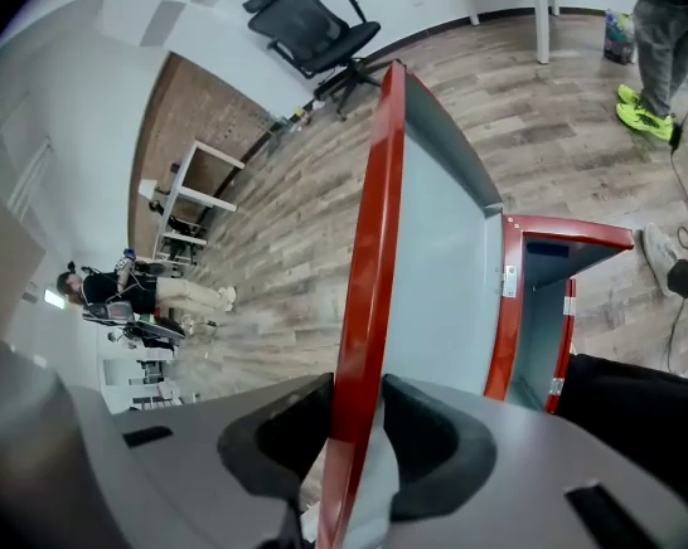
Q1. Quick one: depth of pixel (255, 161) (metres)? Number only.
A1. 2.06

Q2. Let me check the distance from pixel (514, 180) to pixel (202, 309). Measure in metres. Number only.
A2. 2.42

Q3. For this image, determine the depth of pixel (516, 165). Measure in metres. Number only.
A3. 0.55

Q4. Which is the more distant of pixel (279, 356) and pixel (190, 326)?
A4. pixel (190, 326)

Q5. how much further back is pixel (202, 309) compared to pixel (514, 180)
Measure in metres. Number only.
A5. 1.07

